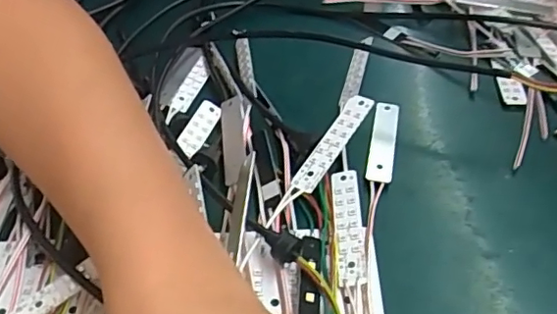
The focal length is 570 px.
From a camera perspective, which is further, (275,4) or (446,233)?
(275,4)

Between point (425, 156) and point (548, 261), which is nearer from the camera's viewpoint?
point (548, 261)

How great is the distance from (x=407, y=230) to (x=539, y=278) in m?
0.057

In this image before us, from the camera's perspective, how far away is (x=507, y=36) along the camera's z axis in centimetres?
34.1

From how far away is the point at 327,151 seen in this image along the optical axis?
0.892 feet

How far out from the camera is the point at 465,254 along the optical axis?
247 mm

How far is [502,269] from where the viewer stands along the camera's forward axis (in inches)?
9.55

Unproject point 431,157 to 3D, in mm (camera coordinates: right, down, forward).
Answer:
(78, 0, 290)

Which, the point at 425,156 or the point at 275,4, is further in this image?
the point at 275,4

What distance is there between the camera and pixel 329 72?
0.336m

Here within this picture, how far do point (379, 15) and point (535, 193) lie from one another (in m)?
0.156

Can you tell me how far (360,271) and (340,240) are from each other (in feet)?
0.057

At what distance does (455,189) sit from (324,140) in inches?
2.61

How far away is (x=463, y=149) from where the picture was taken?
29.4 centimetres

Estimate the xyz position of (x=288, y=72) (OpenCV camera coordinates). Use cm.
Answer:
(0.6, -5.0, 33.5)

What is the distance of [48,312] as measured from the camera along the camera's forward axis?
225 millimetres

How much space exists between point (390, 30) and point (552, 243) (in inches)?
6.66

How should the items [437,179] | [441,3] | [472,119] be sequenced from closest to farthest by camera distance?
1. [437,179]
2. [472,119]
3. [441,3]

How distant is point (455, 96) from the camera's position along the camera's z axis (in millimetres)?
320

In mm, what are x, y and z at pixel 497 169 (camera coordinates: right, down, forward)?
(106, 6, 277)

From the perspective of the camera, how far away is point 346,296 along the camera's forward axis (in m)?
0.236

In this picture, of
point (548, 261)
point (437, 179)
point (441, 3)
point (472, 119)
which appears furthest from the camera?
point (441, 3)

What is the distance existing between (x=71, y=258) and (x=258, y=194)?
8.6 centimetres
